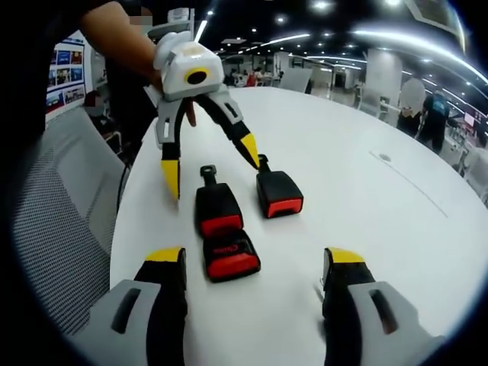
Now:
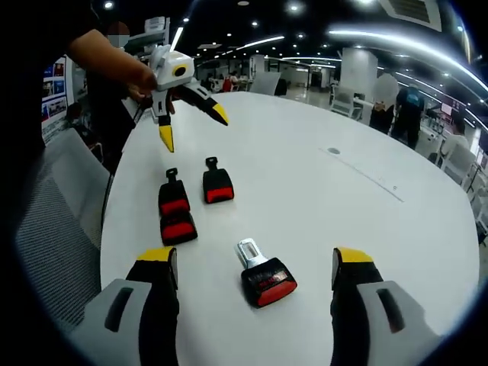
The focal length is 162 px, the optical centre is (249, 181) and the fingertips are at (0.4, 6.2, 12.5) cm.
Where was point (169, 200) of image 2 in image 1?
[212, 214]
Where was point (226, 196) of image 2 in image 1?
[292, 210]
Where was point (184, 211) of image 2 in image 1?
[237, 232]
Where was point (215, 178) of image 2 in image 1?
[275, 185]
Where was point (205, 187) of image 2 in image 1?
[262, 197]
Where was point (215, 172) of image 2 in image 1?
[272, 176]
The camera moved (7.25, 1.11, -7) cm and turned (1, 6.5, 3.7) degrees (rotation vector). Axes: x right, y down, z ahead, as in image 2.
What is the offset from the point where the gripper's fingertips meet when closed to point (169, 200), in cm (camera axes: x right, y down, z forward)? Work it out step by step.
Match in image 1: (212, 214)
Lens distortion: too large to triangulate
Depth ≈ 23.8 cm
Right of the camera ≈ -12.9 cm
Down from the camera ≈ 3.1 cm
Offset = (right, down, depth) − fingertips = (-12.9, 3.1, 23.8) − (0.4, 6.2, 12.5) = (-13.3, -3.1, 11.3) cm
Is that point where the fingertips would close? no
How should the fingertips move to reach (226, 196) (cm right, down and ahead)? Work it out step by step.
Match in image 1: (292, 210)
Lens distortion: small
With the camera's turn undone = (292, 210) rotated by (-1, -6.5, -3.7) degrees = (275, 210)
Disparity in x = 275 − 226 = 49 px
Pixels from centre = 275 − 249 = 26 px
Depth = (focal length × move right − pixels from centre × move ahead) / disparity = (162 × 7.25 − 26 × (-7)) / 49 = (1174.5 − (-182)) / 49 = 1356.5 / 49 = 27.7 cm
Right of the camera = (x − centre x) × depth / focal length = (226 − 249) × 27.7 / 162 = -3.9 cm
Down from the camera = (y − centre y) × depth / focal length = (196 − 181) × 27.7 / 162 = 2.6 cm
Offset = (right, down, depth) − fingertips = (-3.9, 2.6, 27.7) − (0.4, 6.2, 12.5) = (-4.3, -3.6, 15.2) cm
Is that point where the fingertips would close? no
